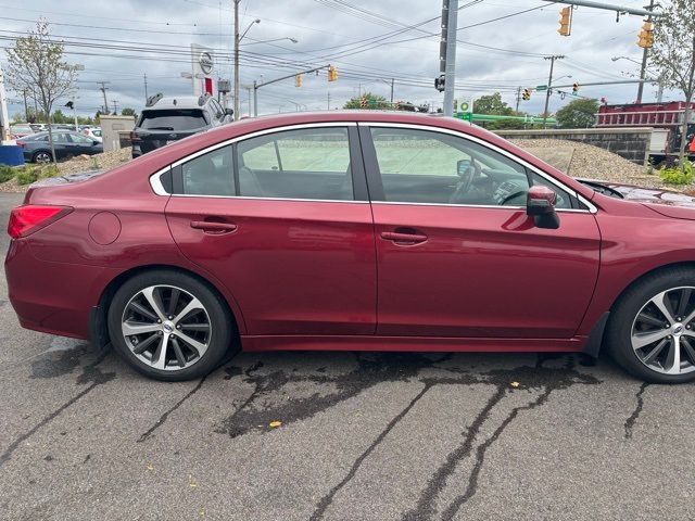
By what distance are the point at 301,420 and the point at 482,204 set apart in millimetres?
1605

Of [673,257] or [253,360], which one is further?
[253,360]

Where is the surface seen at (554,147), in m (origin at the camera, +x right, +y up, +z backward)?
(6.00, 3.29, -15.02)

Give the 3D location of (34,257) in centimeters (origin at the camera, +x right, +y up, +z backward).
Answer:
(-188, 2, -311)

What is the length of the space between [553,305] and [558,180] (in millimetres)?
733

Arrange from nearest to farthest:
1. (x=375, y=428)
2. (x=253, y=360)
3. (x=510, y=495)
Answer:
(x=510, y=495), (x=375, y=428), (x=253, y=360)

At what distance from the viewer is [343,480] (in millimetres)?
2365

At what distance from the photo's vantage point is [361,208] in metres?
2.96

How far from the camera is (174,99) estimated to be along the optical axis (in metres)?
11.2

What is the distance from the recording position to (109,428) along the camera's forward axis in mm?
2762

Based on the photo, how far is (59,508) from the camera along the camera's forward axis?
219 centimetres

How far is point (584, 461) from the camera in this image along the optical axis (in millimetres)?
2494

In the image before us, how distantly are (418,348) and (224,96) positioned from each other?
26.8 meters

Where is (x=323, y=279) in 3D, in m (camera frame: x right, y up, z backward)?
(-0.14, -0.11, -3.02)

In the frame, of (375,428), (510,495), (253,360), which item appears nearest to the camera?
(510,495)

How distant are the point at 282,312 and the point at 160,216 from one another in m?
0.91

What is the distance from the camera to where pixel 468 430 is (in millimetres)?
2742

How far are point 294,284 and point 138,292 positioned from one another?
3.08 ft

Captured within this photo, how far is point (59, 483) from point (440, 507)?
1.70 metres

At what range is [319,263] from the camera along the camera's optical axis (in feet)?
9.80

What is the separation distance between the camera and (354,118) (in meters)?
3.12

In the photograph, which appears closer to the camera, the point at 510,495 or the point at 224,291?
the point at 510,495
